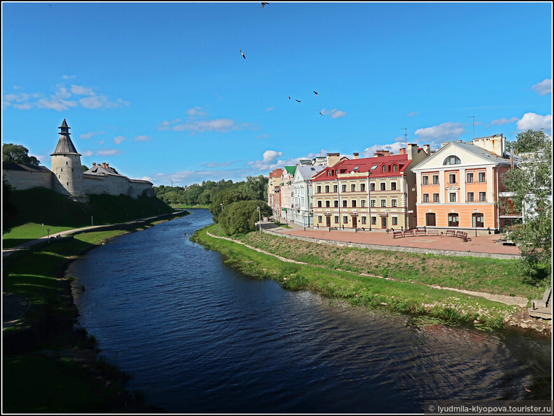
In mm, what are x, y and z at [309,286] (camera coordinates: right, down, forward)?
(3344, 8018, 35844)

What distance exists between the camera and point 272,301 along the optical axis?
32.0m

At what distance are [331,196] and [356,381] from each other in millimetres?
41306

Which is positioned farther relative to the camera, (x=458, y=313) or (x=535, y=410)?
(x=458, y=313)

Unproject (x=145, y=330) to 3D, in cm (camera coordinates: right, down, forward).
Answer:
(-976, 910, 2609)

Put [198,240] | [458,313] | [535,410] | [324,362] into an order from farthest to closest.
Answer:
1. [198,240]
2. [458,313]
3. [324,362]
4. [535,410]

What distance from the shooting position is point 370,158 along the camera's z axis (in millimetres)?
59625

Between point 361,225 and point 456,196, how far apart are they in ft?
47.1

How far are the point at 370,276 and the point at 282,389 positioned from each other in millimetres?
19370

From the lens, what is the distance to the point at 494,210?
140 ft

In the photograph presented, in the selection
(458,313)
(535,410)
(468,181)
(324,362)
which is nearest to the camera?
(535,410)

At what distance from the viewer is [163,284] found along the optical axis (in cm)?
3891

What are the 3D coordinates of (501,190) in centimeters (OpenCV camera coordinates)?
(2790, -218, 4369)

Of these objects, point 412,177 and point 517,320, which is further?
point 412,177

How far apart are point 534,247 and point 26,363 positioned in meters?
31.7

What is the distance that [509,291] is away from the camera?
26.8 meters

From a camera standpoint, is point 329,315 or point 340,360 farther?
point 329,315

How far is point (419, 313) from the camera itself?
89.6 ft

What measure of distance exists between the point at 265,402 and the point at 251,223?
4751cm

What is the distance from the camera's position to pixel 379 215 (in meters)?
53.3

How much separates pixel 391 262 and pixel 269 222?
4142 centimetres

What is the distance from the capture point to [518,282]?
89.5 ft

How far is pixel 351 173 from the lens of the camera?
56094 mm
